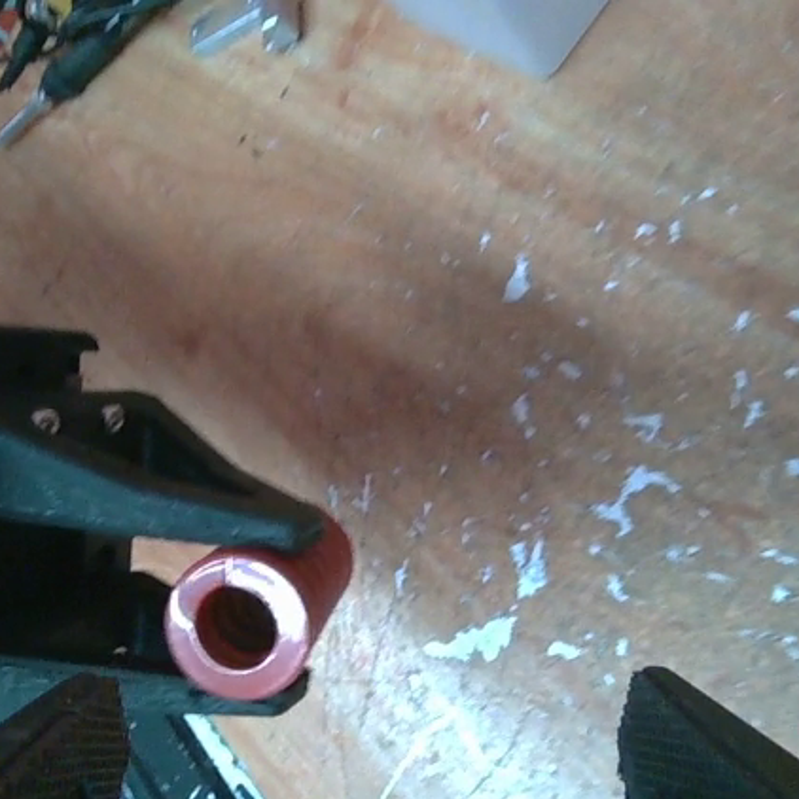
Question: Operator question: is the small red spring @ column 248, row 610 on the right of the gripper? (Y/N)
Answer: N

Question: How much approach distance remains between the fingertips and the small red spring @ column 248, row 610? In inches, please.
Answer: 2.0

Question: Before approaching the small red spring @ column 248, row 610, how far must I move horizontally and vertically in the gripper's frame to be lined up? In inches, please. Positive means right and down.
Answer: [-1.0, 1.1]

